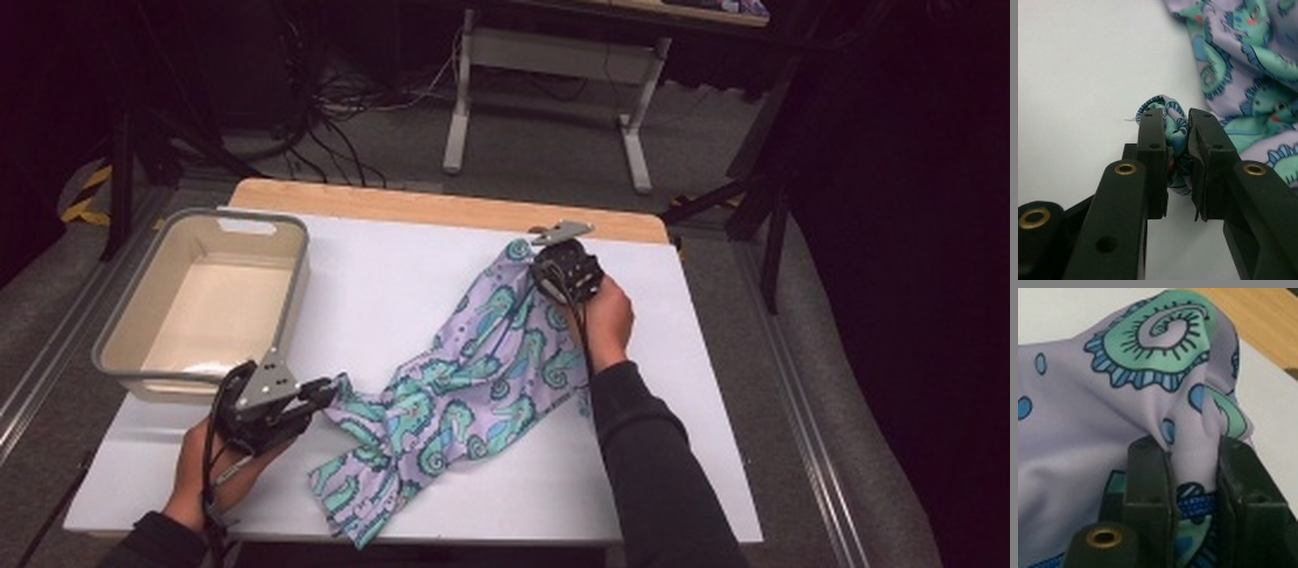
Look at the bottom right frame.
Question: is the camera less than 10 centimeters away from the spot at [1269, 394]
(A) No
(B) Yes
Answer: A

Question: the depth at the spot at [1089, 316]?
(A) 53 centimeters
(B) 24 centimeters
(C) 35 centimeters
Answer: B

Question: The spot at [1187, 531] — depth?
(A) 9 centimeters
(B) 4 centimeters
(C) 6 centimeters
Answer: A

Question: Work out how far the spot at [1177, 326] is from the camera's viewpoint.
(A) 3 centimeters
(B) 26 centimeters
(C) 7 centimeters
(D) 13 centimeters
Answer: D

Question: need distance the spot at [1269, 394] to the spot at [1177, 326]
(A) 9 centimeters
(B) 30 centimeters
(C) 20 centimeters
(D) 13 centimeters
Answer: D

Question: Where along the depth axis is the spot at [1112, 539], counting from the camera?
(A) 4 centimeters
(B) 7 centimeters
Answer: B

